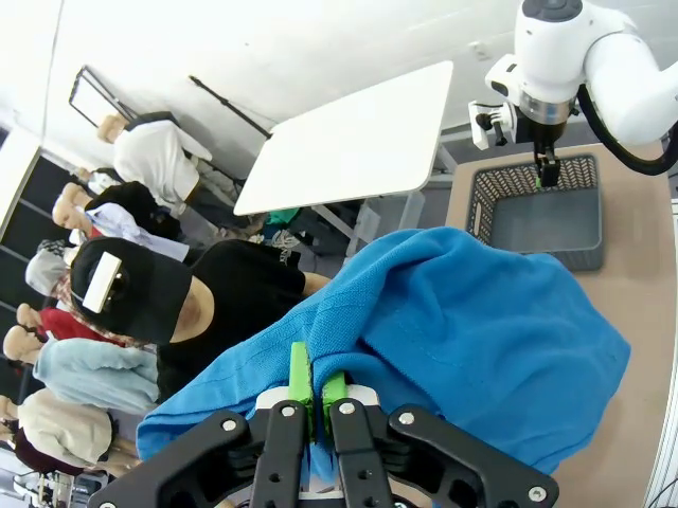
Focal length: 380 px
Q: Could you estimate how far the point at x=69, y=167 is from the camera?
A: About 4.60 m
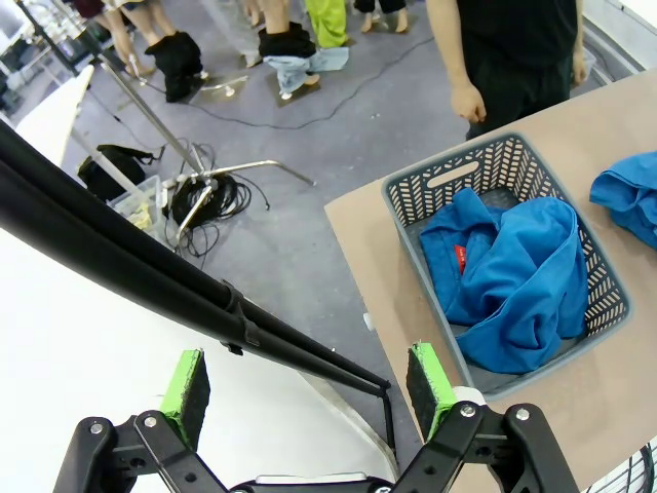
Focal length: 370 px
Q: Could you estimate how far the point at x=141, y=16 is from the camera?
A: About 1.89 m
